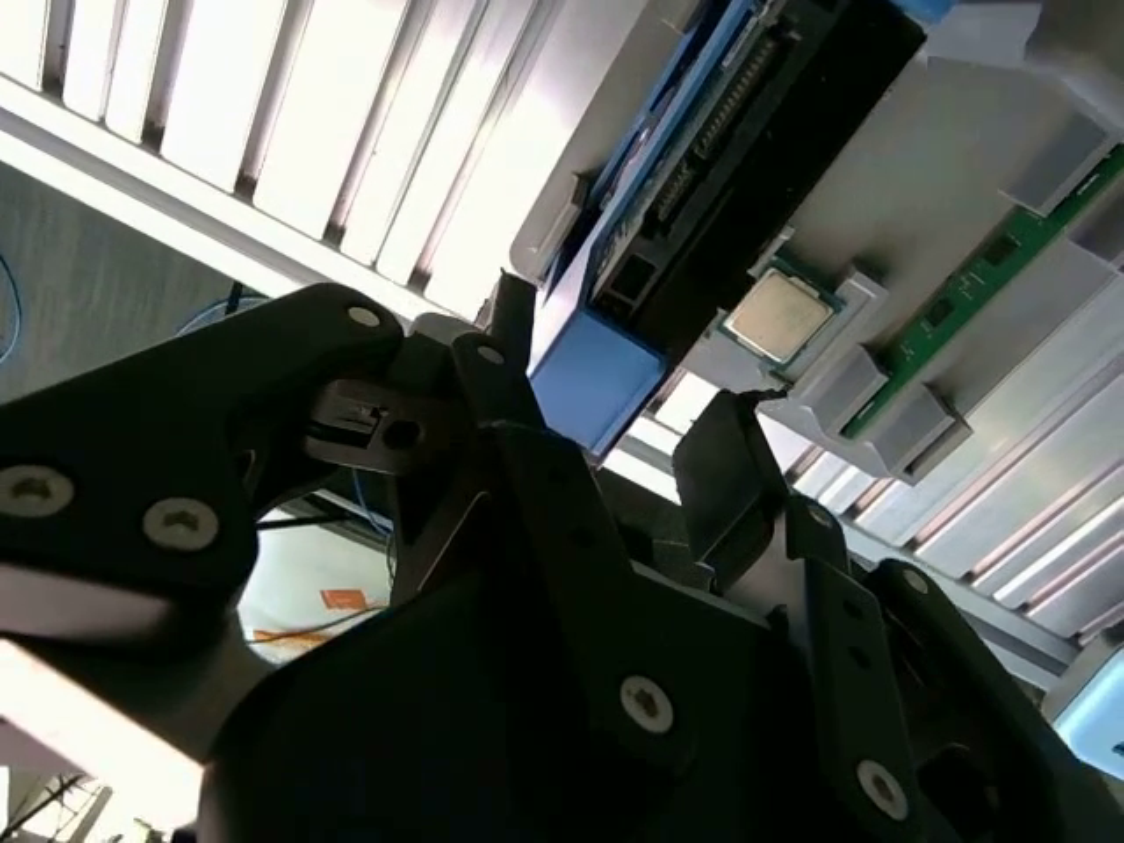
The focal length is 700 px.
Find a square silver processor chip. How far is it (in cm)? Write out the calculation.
Location: (778, 315)
Edges: (753, 348), (805, 286)
Apparent size = √((805 − 753)² + (348 − 286)²) = 81 px
True size ≈ 3.1 cm
Depth = focal length × true size ÷ apparent size = 700 × 3.1 ÷ 81 = 26.8 cm
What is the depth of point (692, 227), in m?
0.12
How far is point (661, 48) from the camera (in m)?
0.24
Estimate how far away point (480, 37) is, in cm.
24.8
